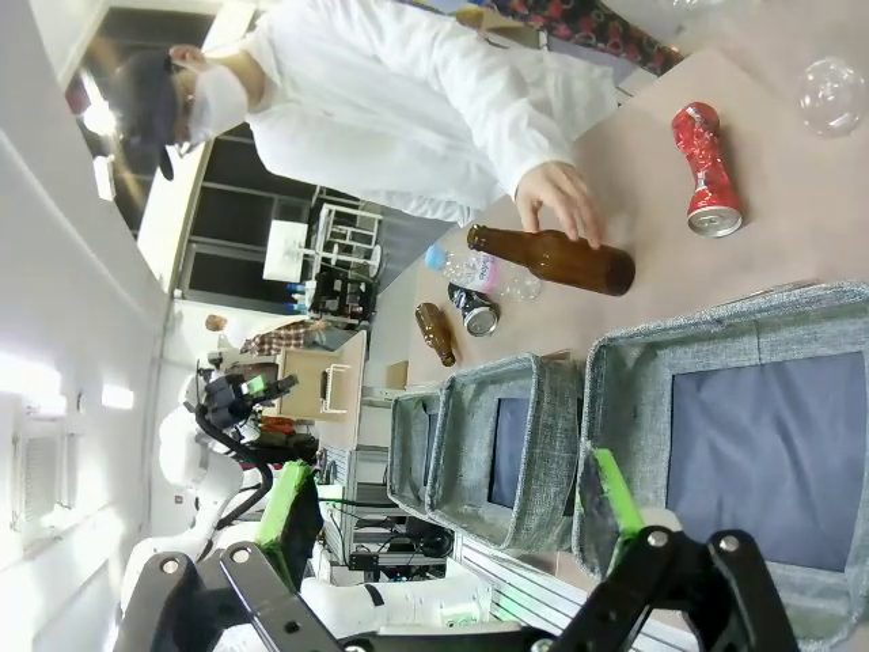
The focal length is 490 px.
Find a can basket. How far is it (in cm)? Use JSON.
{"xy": [535, 526], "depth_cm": 48.0}
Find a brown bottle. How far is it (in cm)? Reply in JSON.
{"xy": [557, 258], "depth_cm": 48.8}
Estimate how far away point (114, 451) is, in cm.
358.2
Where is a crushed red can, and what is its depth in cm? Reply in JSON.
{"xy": [713, 209], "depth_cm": 36.7}
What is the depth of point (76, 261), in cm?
255.8
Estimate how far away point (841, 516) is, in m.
0.247
